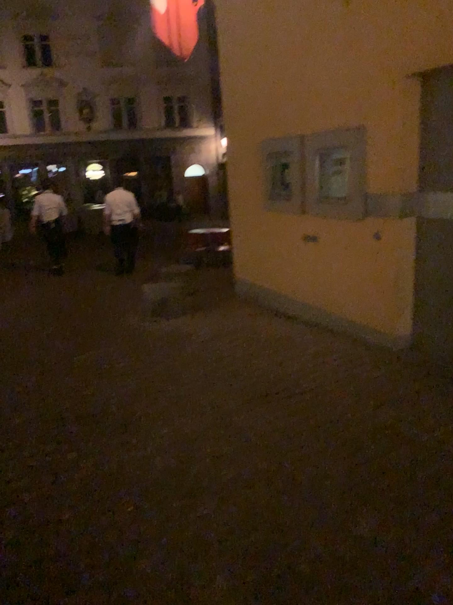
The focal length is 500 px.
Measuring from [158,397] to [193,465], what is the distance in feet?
3.19

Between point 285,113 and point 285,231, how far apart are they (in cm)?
109

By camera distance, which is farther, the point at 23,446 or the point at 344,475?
the point at 23,446

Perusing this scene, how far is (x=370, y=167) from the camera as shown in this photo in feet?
12.5

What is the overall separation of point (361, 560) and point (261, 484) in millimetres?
638

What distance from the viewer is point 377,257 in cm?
397

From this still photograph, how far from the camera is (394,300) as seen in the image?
3.91 m

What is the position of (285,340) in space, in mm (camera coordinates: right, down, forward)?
(547, 405, 4574)

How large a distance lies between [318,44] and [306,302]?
2205 mm

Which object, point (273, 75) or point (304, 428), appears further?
point (273, 75)

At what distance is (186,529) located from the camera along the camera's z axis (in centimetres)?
219

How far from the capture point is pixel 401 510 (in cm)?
224

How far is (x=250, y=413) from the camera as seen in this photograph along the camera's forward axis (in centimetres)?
327

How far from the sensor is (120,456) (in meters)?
2.81

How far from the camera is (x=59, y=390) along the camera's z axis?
3.78 metres

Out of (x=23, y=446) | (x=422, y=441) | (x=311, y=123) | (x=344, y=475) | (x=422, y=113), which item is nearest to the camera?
(x=344, y=475)

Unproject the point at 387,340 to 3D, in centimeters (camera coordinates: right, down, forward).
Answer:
(130, 36, 404)

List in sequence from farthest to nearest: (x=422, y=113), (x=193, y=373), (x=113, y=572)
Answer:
(x=193, y=373)
(x=422, y=113)
(x=113, y=572)

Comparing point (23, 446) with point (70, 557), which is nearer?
point (70, 557)

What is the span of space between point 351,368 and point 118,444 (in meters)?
1.84

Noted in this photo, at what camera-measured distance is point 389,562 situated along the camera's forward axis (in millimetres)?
1957

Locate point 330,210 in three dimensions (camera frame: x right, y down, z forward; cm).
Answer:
(87, -71, 415)

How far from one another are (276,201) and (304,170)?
551 millimetres
